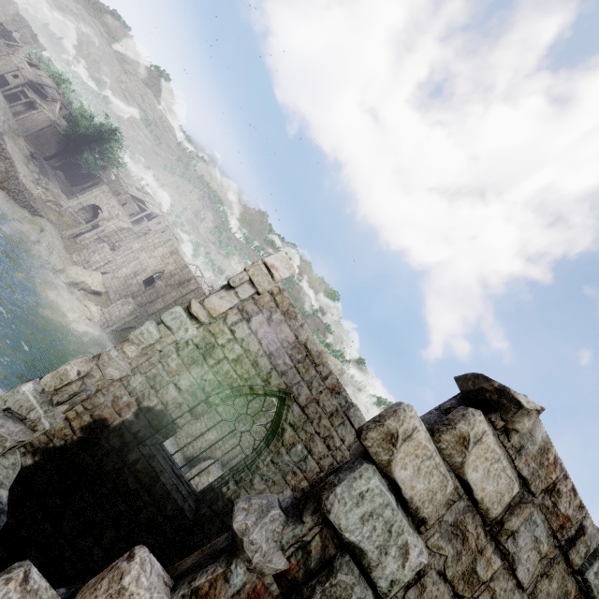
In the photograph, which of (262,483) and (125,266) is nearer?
(262,483)

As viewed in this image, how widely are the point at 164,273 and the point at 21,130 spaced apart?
139 ft

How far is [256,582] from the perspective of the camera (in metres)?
1.62

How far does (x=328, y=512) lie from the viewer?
5.43 ft

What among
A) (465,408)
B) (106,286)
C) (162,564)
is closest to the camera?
(465,408)

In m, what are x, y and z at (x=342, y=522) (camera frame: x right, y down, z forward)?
(0.24, 1.24, 1.66)

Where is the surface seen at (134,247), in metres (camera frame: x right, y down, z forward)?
(-21.24, -6.68, 38.50)

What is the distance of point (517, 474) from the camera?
207 cm

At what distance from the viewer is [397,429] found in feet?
5.84

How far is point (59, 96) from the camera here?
201ft

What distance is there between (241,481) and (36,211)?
41.2 meters

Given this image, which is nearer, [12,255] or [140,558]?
[140,558]

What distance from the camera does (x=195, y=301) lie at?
17.0 feet

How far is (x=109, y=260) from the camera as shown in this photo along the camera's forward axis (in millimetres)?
35844

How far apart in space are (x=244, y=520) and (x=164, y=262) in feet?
132

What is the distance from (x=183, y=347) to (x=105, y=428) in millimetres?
2259

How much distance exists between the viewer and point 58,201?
4134 centimetres

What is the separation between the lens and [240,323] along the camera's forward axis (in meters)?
7.08

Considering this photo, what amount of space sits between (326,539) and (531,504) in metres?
1.52

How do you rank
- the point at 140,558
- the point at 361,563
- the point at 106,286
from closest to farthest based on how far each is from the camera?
the point at 140,558
the point at 361,563
the point at 106,286

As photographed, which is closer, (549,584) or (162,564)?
(549,584)

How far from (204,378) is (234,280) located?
111 inches

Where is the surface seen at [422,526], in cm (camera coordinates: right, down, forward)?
(77, 142, 188)
